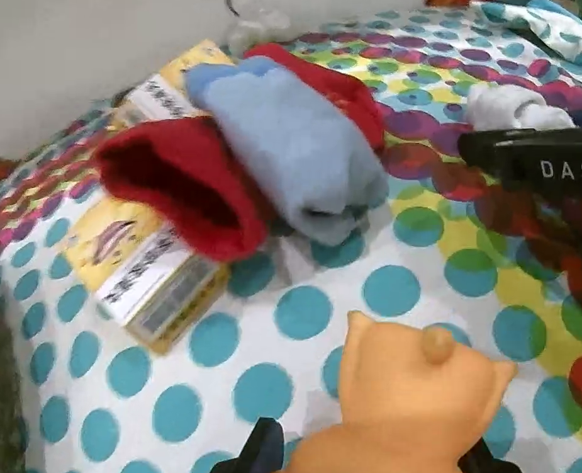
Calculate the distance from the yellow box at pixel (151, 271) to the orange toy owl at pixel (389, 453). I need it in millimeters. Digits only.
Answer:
116
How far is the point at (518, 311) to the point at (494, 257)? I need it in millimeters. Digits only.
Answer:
28
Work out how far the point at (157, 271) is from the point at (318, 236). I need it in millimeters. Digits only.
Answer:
66
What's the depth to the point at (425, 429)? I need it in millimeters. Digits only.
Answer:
77
